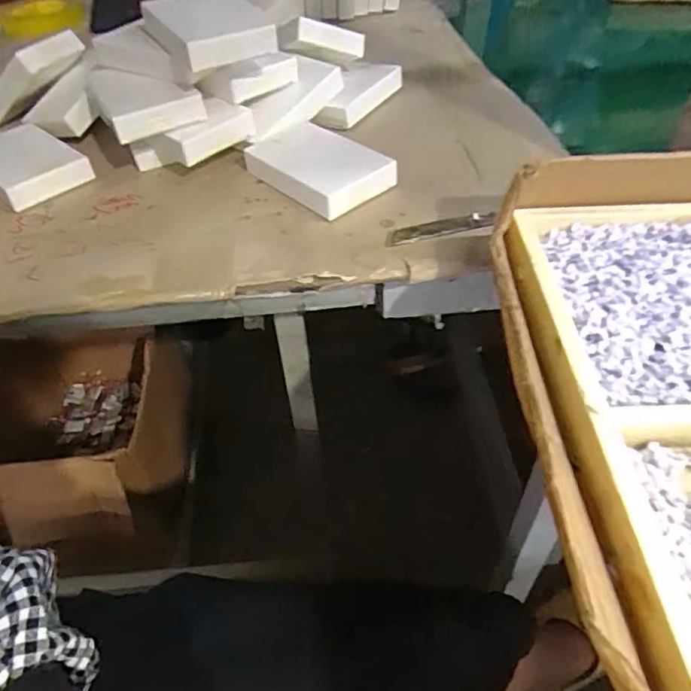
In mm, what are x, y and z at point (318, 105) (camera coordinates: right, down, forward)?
(-24, -212, 489)

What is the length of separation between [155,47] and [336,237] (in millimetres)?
235

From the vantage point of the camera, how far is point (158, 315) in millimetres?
376

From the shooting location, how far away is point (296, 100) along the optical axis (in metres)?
0.483

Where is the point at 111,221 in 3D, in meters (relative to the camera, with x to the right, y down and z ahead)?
(-0.185, -0.098, 0.437)

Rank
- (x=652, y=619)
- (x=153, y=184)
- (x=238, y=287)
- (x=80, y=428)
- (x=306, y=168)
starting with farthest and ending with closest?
(x=80, y=428), (x=153, y=184), (x=306, y=168), (x=238, y=287), (x=652, y=619)

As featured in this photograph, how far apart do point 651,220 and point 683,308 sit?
7.7 centimetres

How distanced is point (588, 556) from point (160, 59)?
1.542 ft

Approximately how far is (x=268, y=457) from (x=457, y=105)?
824 mm

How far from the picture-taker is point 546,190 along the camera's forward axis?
1.129 ft

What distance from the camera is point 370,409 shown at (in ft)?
4.126

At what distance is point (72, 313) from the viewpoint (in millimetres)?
367

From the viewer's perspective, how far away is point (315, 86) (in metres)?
0.487

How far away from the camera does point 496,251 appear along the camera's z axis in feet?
1.022

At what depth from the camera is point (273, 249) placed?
39.7cm

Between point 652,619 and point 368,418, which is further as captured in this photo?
point 368,418

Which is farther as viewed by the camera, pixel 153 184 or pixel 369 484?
pixel 369 484

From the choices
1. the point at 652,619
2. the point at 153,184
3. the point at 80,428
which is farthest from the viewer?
the point at 80,428

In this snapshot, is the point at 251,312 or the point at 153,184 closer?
the point at 251,312

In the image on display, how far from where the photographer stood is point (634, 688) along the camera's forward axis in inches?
6.76

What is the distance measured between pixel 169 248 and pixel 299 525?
865 mm

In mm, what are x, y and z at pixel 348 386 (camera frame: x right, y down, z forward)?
(8, 96, 1292)

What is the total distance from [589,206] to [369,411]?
0.942m
